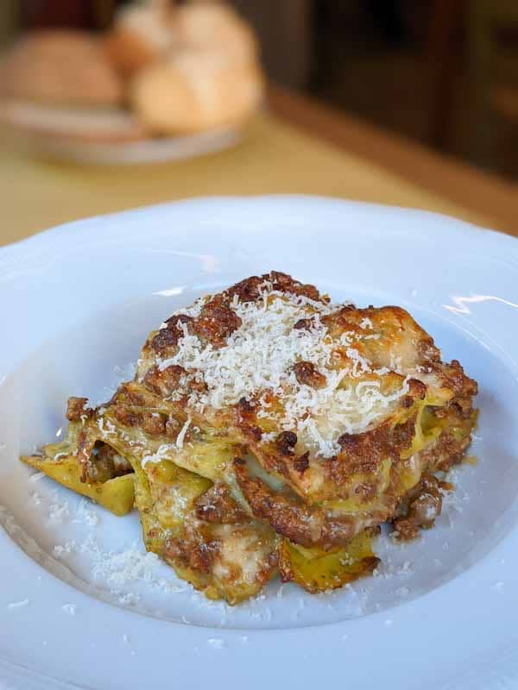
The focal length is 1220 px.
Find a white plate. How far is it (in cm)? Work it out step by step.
Location: (130, 148)
Edges: (27, 150), (237, 143)
Apparent span = sqrt((237 - 27)**2 + (150 - 143)**2) = 210 px
True span ~ 15.4 cm
Distance = focal length * true span / apparent span = 1220 * 15.4 / 210 = 89.5 cm
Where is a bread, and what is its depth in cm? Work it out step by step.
Location: (196, 92)
Edges: (132, 101), (262, 84)
Apparent span = sqrt((262 - 132)**2 + (101 - 84)**2) = 131 px
True span ~ 9.8 cm
Distance = focal length * true span / apparent span = 1220 * 9.8 / 131 = 91.3 cm
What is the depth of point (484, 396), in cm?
57.8
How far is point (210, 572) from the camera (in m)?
0.492
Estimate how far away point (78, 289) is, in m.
0.632
